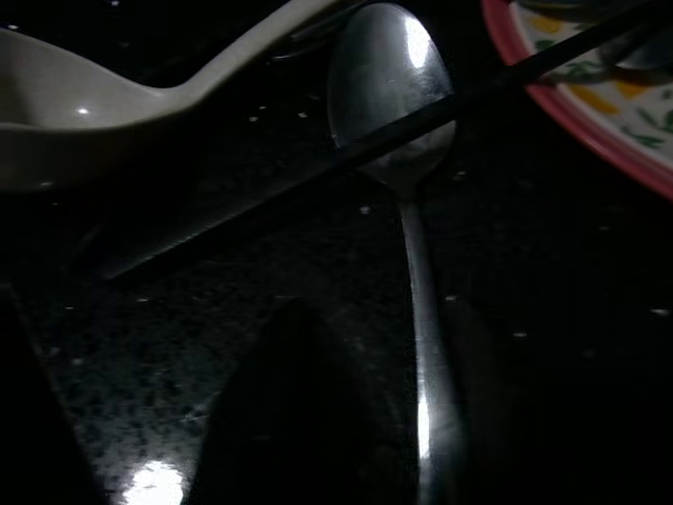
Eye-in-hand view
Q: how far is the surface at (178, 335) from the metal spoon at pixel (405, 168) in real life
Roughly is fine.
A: About 78 mm
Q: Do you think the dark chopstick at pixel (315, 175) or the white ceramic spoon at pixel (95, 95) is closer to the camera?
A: The dark chopstick
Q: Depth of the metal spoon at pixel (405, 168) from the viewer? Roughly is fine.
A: About 119 mm
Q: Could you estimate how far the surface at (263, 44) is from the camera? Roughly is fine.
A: About 138 mm
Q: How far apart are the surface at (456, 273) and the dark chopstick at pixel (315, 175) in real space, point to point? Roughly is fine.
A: About 44 mm
